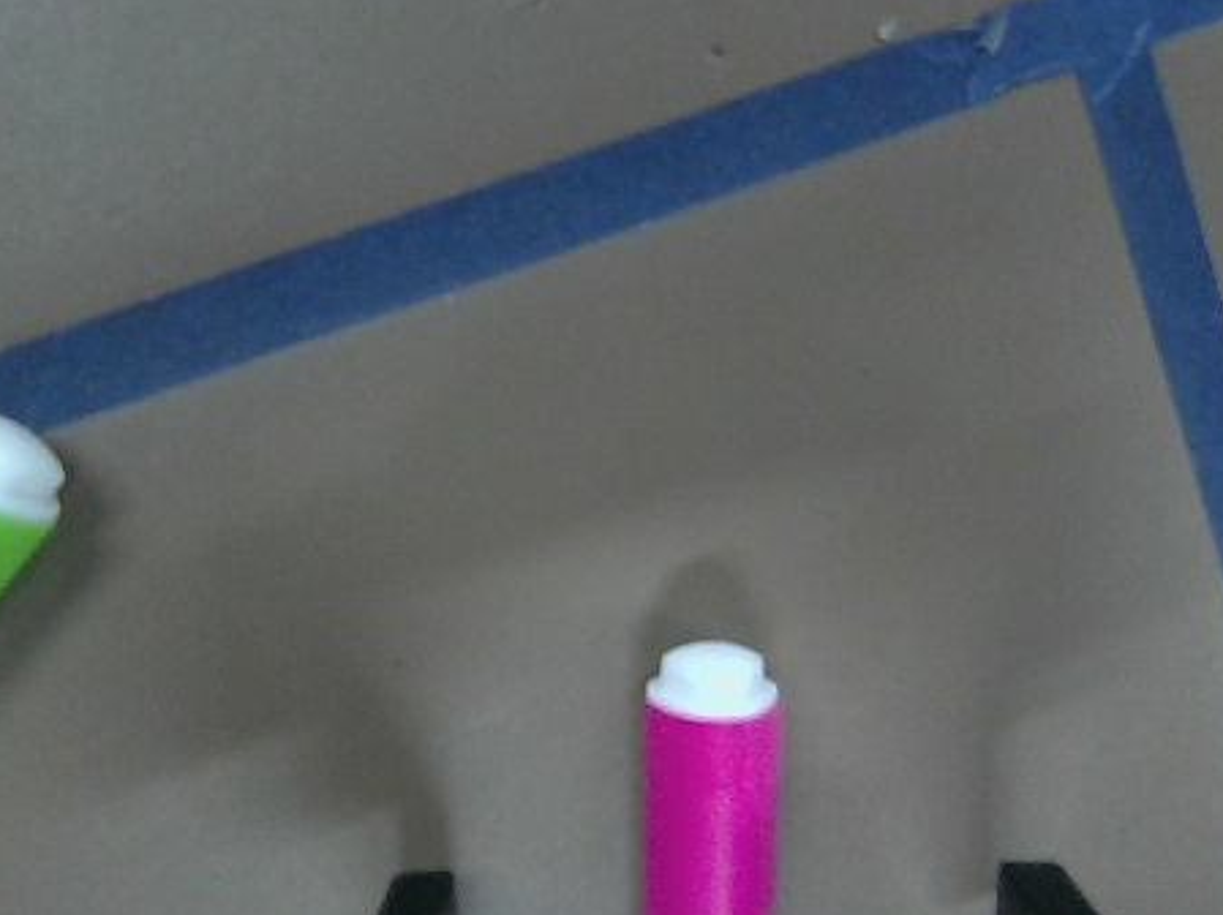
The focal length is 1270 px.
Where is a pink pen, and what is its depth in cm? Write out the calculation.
Pixel: (712, 695)
Opposite edges: (647, 883), (775, 884)
Size in the image = √((775 − 647)² + (884 − 883)²) = 128 px
Real size ≈ 1.5 cm
Distance from the camera = focal length × real size ÷ size in the image = 1270 × 1.5 ÷ 128 = 14.9 cm
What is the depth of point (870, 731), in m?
0.156
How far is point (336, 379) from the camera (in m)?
0.144
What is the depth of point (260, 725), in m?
0.147
